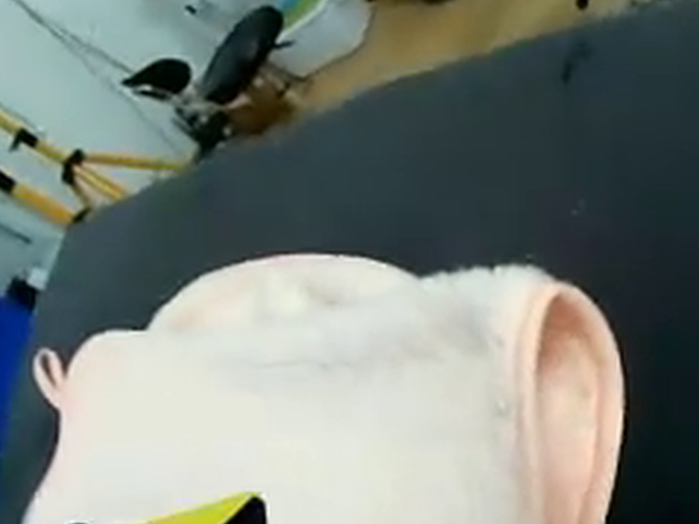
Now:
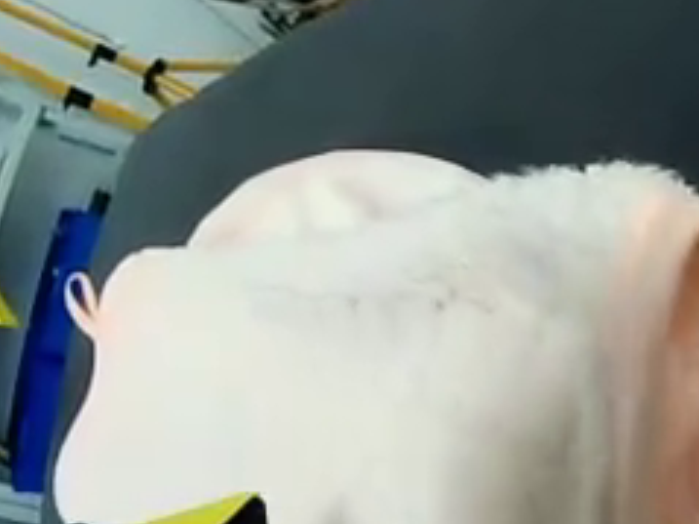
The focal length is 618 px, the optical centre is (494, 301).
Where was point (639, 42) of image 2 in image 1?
[529, 181]
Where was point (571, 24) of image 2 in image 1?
[479, 165]
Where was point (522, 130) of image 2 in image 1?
[441, 247]
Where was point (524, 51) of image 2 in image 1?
[442, 184]
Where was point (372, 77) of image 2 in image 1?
[314, 196]
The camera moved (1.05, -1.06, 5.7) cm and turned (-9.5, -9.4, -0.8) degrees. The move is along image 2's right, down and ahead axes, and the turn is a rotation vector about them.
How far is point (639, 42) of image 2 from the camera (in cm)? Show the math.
Same point in image 1: (529, 181)
Lens distortion: too large to triangulate
Estimated depth: about 15.4 cm
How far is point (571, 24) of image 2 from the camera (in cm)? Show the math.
Same point in image 1: (479, 165)
Lens distortion: too large to triangulate
Estimated depth: about 17.4 cm
